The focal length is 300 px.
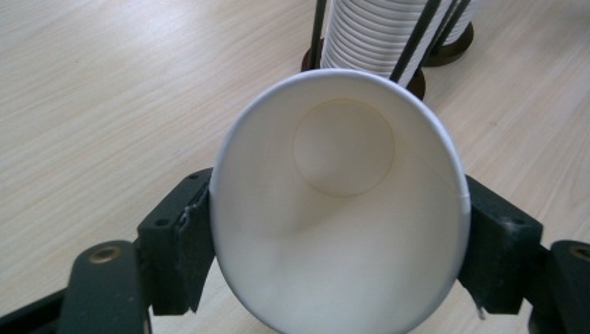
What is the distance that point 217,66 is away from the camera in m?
0.26

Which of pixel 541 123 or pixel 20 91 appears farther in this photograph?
pixel 541 123

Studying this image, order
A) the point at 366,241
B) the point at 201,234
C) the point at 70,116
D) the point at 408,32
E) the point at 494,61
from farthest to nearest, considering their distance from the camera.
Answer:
the point at 494,61, the point at 70,116, the point at 408,32, the point at 366,241, the point at 201,234

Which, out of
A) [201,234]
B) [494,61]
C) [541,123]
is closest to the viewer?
[201,234]

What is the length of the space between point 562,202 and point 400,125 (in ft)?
0.72

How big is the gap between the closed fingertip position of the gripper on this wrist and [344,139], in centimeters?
2.1

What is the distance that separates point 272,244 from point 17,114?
0.25m

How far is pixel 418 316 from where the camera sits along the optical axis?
0.07 meters

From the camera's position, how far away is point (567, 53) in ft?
1.01

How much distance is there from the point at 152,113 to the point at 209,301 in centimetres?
14.9

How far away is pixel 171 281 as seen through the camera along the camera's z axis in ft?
0.22

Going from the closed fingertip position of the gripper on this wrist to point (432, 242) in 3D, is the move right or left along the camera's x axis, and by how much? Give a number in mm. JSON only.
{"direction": "right", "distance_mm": 27}

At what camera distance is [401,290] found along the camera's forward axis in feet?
0.27

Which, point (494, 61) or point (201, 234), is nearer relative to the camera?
point (201, 234)

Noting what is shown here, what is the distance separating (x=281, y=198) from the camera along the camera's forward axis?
0.11 metres

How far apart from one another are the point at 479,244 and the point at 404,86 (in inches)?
7.90

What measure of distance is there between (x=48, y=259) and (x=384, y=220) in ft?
0.66

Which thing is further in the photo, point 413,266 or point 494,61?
point 494,61

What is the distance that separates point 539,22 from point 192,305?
16.95 inches

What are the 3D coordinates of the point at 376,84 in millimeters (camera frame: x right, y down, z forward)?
(20, -20, 73)

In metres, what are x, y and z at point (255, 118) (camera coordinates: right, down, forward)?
(-0.011, -0.013, 0.080)

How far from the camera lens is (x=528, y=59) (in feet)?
0.98

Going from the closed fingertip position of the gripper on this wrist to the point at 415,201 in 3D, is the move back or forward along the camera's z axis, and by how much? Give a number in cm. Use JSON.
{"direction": "back", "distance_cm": 2.1}

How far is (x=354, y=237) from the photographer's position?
0.10 m

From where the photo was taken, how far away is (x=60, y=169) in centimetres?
21.0

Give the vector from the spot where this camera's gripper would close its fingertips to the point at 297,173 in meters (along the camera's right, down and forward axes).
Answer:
(-0.009, -0.005, 0.008)

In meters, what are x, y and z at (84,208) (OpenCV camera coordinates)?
(-0.140, 0.027, 0.199)
